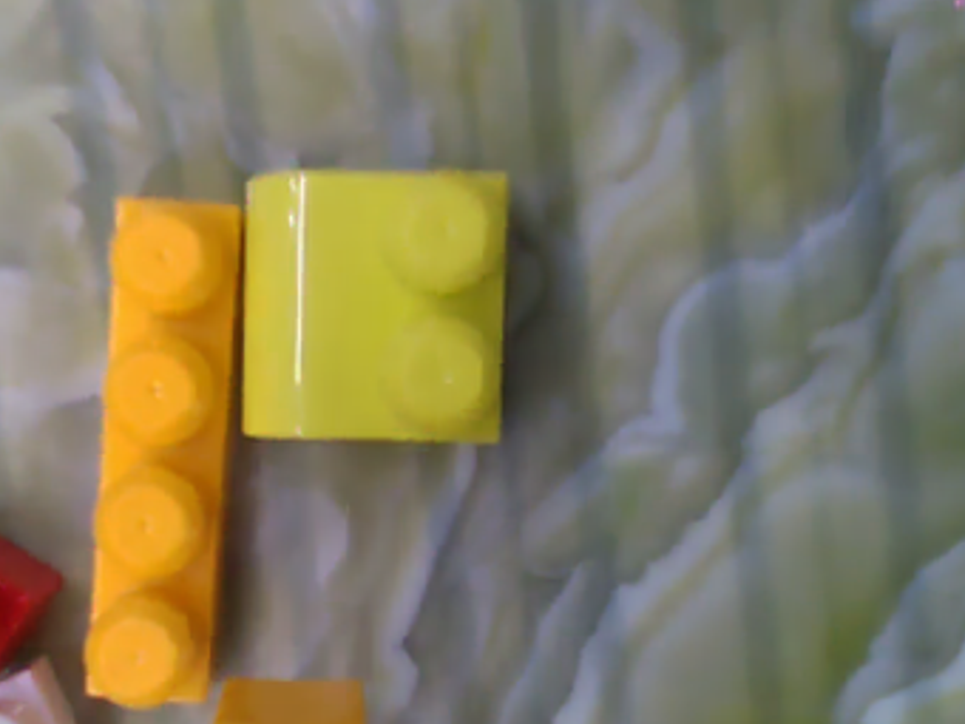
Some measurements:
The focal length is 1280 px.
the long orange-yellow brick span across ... 31 mm
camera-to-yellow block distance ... 297 mm
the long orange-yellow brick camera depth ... 312 mm
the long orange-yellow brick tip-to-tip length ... 119 mm
